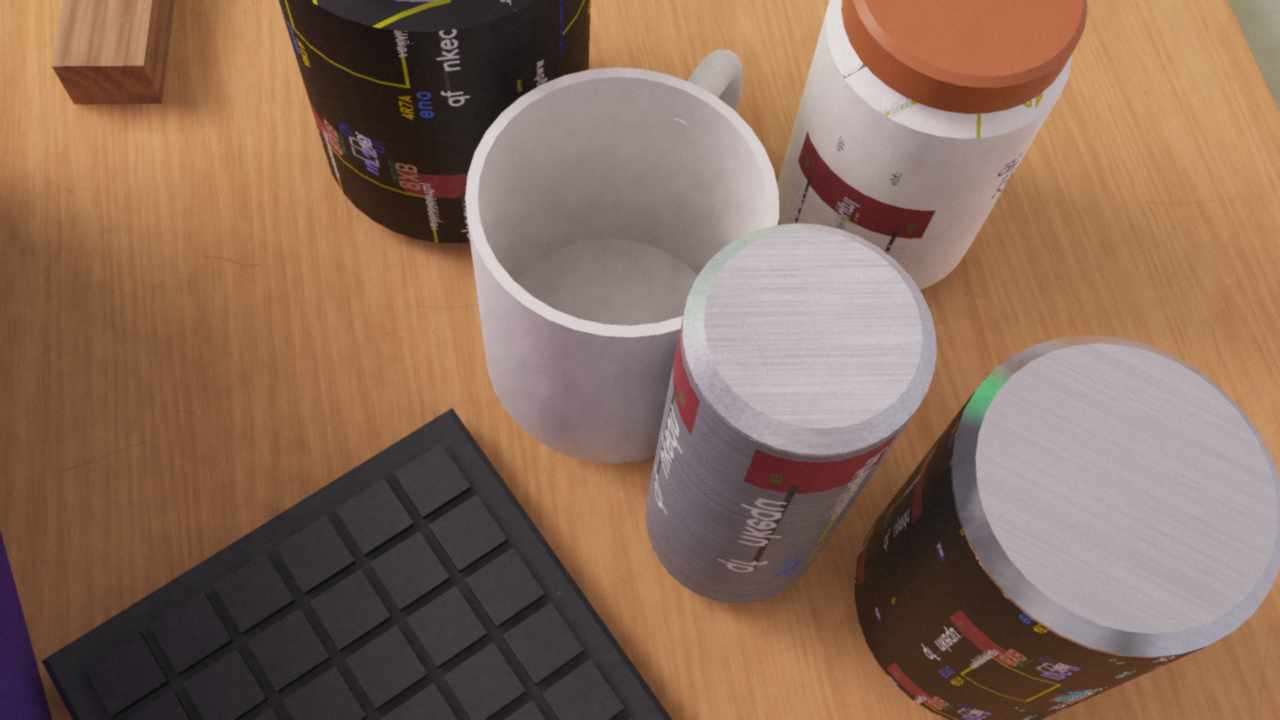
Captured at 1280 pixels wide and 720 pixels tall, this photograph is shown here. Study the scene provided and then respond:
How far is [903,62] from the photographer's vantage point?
0.313 m

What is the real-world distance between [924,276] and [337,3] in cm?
19.7

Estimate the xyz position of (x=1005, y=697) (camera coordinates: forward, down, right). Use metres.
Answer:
(0.315, 0.084, 0.091)

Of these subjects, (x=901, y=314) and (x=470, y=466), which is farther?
(x=470, y=466)

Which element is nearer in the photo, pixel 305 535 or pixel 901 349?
pixel 901 349

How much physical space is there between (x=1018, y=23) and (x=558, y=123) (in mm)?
123

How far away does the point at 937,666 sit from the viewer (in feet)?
1.058

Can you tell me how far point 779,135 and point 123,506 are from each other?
24.4 cm

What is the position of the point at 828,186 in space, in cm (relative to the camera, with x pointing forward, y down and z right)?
(36.9, -5.1, 5.5)

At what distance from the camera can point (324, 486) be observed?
0.363 meters

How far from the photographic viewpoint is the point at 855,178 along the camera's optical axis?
357 mm

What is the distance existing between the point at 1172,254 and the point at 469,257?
237 mm

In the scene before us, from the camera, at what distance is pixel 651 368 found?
1.055ft

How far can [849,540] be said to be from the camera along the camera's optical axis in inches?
14.89

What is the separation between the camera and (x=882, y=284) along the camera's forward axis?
0.262 metres

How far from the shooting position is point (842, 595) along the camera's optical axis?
0.371m

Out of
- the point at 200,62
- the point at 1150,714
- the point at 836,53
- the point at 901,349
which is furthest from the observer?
the point at 200,62
